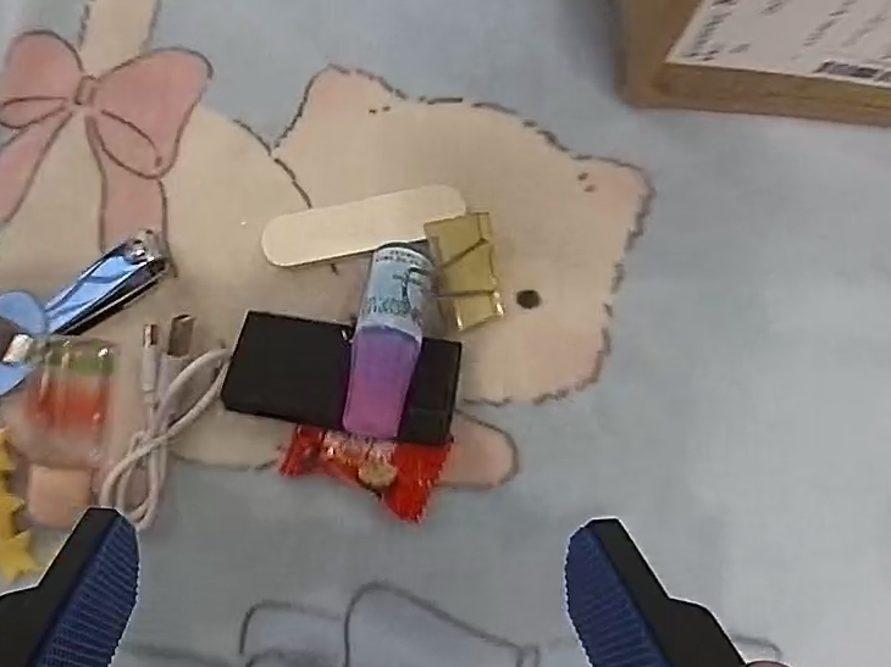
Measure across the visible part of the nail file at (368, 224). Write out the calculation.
Actual size: about 6.5 cm
Endpoints: (261, 247), (466, 205)
Size in pixels = sqrt((466 - 261)^2 + (247 - 205)^2) = 209 px
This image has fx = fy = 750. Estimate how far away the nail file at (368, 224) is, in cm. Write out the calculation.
Distance from the camera = focal length * actual size / size in pixels = 750 * 6.5 / 209 = 23.3 cm
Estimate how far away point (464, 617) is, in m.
0.219
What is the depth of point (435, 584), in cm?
22.1
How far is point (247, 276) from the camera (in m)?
0.240
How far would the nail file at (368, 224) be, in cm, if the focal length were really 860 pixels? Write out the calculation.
Distance from the camera = focal length * actual size / size in pixels = 860 * 6.5 / 209 = 26.7 cm
